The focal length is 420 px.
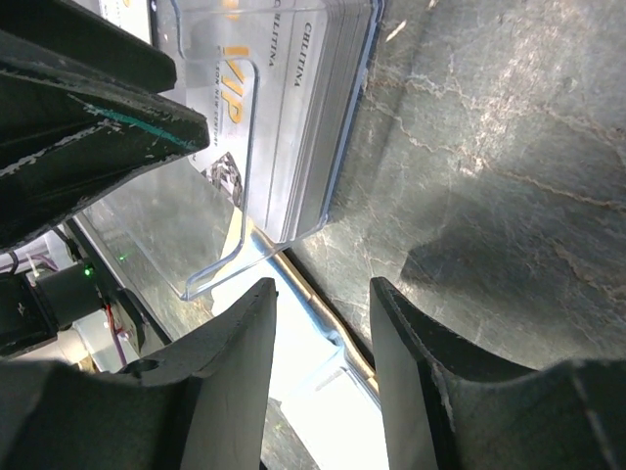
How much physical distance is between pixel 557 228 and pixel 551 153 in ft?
0.06

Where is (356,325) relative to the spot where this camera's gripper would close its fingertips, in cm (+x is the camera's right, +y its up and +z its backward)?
(1.5, -2.2, -3.3)

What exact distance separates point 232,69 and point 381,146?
0.06 metres

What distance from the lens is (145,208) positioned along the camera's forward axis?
328 mm

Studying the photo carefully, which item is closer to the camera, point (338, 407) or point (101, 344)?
point (338, 407)

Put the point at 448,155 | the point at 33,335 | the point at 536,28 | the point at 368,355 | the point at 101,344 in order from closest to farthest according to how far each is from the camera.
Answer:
1. the point at 536,28
2. the point at 448,155
3. the point at 368,355
4. the point at 33,335
5. the point at 101,344

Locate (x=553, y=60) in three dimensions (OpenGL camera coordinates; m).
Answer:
(0.053, 0.038, -0.091)

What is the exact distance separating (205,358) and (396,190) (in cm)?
8.5

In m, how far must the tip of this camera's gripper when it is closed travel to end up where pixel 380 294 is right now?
0.03

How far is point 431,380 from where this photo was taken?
63 millimetres

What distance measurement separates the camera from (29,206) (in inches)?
5.19

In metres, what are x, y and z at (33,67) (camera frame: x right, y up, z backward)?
(-0.068, 0.041, -0.104)

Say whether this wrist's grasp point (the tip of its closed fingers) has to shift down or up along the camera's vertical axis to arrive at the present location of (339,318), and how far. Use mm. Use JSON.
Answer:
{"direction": "down", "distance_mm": 20}

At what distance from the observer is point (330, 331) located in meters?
0.19

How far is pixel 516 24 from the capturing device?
0.09 meters

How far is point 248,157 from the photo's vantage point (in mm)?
157

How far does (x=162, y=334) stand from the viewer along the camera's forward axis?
1.436 ft

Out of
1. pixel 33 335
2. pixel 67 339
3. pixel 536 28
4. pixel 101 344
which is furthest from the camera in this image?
pixel 67 339

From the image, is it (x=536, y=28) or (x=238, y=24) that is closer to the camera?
(x=536, y=28)

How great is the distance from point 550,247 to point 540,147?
26mm

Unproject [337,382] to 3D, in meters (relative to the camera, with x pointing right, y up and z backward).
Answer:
(0.012, -0.069, -0.196)

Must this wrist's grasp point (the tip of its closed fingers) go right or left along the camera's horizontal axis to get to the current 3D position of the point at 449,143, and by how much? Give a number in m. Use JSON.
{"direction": "right", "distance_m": 0.034}

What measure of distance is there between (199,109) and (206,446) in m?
0.13

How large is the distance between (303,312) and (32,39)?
144 mm

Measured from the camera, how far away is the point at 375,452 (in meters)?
0.19

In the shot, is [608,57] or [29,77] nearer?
[608,57]

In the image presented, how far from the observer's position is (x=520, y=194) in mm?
107
